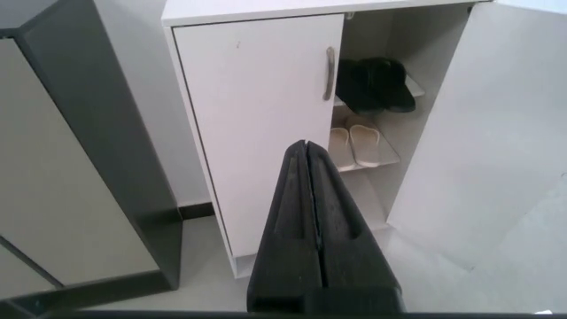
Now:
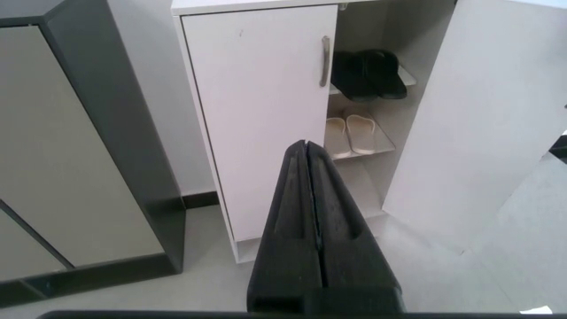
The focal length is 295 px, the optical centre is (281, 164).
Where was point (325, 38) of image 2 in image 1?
[330, 49]
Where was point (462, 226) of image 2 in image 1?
[472, 243]
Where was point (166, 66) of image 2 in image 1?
[161, 75]
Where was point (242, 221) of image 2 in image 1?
[239, 233]
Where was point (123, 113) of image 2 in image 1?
[114, 127]
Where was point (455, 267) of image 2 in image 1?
[463, 282]
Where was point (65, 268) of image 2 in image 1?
[54, 288]
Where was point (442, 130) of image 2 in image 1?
[452, 144]
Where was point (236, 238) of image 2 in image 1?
[234, 253]
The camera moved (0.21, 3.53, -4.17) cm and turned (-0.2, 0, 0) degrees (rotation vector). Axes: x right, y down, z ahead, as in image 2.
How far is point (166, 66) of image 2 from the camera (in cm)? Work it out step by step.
In image 1: (161, 75)
Lens distortion: small
Corrected for the turn = (161, 75) rotated by (0.2, 0, 0) degrees = (161, 74)
Disparity in y = 74 - 66 = 8 px, too small to triangulate
Depth ≈ 82.5 cm
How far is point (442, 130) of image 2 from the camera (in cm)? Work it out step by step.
In image 1: (452, 144)
Lens distortion: small
Corrected for the turn = (452, 144) rotated by (0.2, 0, 0) degrees = (452, 143)
Disparity in y = 143 - 130 = 13 px
Pixels from centre = 143 - 164 = -21 px
Depth = (focal length × move down - pixels from centre × move ahead) / disparity = (295 × 3.53 - (-21) × (-4.17)) / 13 = (1041.35 - 87.57) / 13 = 953.78 / 13 = 73.4 cm
